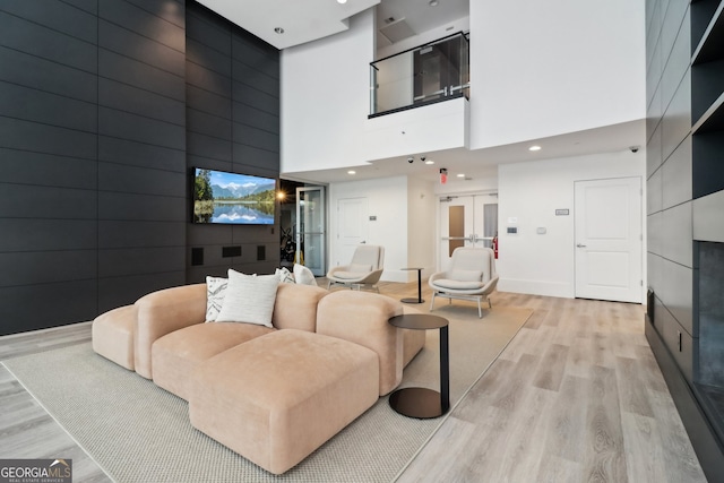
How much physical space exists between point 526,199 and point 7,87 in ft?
24.5

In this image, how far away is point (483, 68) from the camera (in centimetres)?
509

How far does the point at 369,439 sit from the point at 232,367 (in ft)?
2.81

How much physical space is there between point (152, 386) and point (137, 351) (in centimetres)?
31

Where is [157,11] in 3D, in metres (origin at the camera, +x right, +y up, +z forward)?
(-3.06, 3.45, 5.02)

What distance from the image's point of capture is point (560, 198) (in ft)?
19.2

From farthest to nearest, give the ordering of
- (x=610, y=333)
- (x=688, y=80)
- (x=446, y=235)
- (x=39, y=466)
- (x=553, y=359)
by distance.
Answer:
(x=446, y=235) → (x=610, y=333) → (x=553, y=359) → (x=688, y=80) → (x=39, y=466)

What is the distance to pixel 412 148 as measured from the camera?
216 inches

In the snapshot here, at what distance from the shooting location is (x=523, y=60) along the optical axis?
476 cm

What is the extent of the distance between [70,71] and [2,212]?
1.87m

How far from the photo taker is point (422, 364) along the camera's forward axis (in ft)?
9.68

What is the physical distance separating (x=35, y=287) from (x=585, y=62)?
7.30m

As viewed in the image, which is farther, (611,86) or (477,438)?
(611,86)

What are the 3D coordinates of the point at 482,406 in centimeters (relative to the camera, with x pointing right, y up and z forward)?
(80, -110, 223)

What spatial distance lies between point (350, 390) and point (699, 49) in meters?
2.66

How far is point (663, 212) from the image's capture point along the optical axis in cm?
279

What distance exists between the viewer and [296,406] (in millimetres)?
1577

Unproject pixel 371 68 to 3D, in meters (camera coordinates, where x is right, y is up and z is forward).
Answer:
(0.18, 3.17, 6.13)

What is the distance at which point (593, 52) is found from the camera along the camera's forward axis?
427 centimetres

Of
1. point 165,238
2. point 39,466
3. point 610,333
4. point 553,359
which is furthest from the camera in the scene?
point 165,238

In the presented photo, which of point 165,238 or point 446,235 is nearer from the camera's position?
point 165,238

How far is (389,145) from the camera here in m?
5.76

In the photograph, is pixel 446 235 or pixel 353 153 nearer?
pixel 353 153
